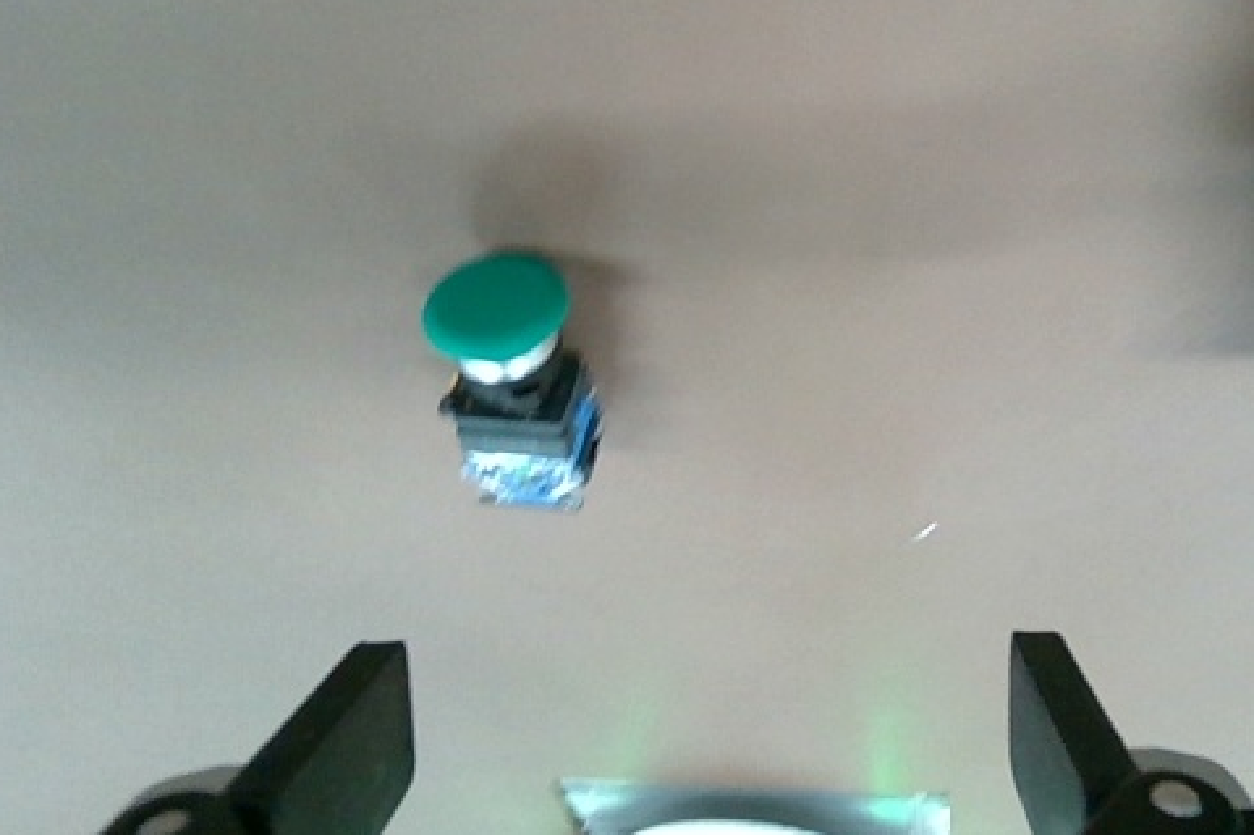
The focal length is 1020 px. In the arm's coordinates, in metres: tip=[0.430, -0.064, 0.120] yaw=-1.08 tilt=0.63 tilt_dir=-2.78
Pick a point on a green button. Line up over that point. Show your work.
Green button: at (501, 304)
Going straight down, the gripper lands at: (781, 187)
Gap right in the image ~ -0.073 m
Gap up in the image ~ -0.026 m
Image right, in the arm's axes = (cos(yaw), sin(yaw)) = (cos(-1.08), sin(-1.08)) = (0.471, -0.882)
Image up, in the arm's axes = (-sin(yaw), cos(yaw)) = (0.882, 0.471)
Move = gap right * image right + gap up * image up = -0.073 * (0.471, -0.882) + (-0.026) * (0.882, 0.471) = (-0.057, 0.052) m
New position = tip + move = (0.430, -0.064) + (-0.057, 0.052) = (0.373, -0.012) m
Distance to move = sqrt((-0.057)**2 + 0.052**2) = 0.077 m
Lined up already (within 0.02 m)? 0.077 >= 0.02, so no
